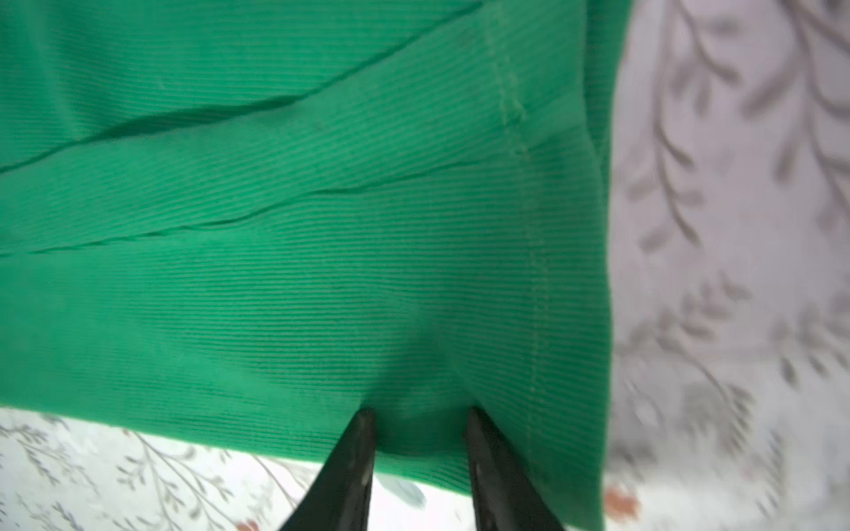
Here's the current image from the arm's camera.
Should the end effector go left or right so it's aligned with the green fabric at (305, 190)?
Left.
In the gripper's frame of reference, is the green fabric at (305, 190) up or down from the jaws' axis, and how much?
Up by 0.066 m.
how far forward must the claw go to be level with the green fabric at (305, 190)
Around 0.020 m.
